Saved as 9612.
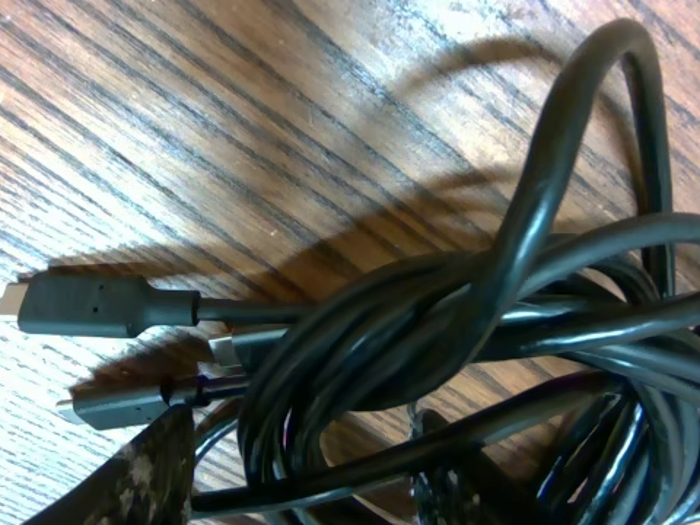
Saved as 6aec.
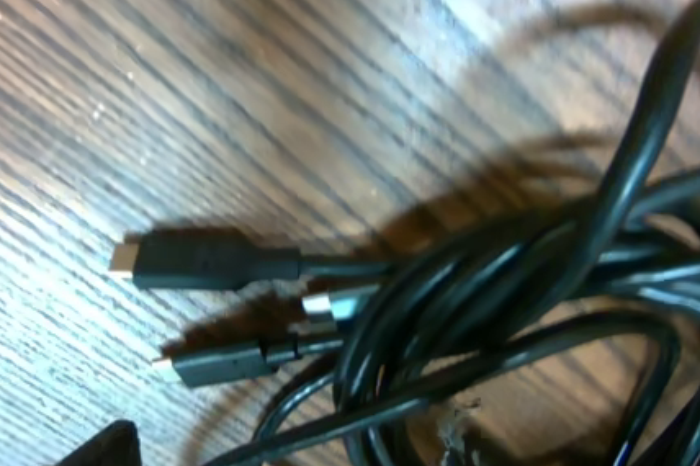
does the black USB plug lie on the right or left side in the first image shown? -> Left
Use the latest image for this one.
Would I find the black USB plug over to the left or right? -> Left
